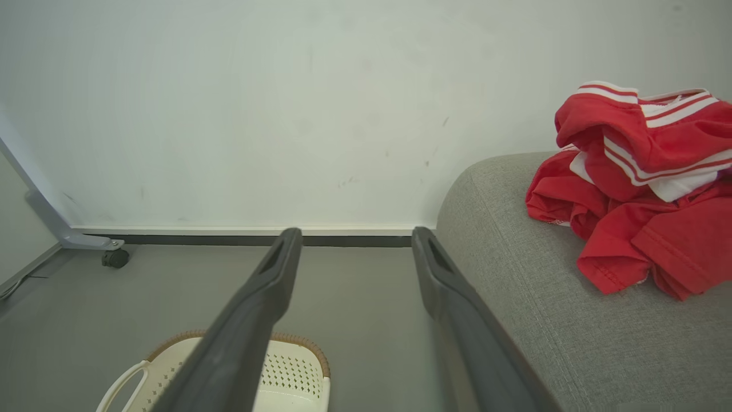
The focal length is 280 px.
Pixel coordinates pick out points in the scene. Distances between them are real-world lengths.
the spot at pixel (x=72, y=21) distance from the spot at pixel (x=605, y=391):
38.0in.
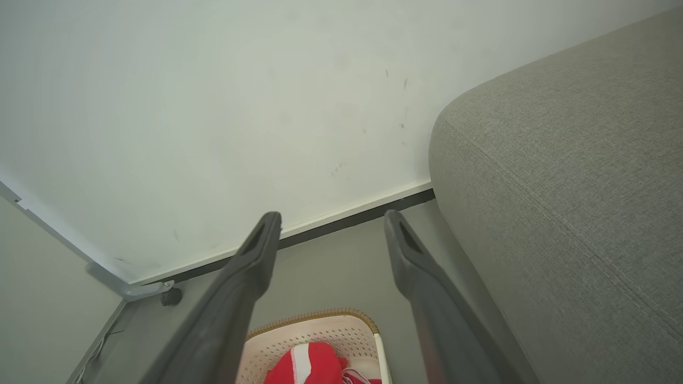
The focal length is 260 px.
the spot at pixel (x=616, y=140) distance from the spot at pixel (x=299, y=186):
24.1in.
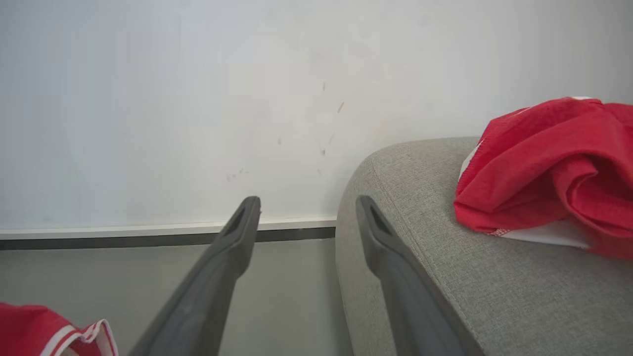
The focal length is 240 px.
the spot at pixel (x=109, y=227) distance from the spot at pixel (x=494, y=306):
29.0in.
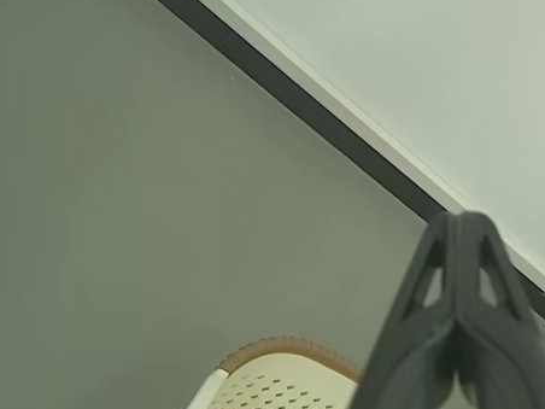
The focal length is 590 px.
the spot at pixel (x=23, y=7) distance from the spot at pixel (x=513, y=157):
21.1in.
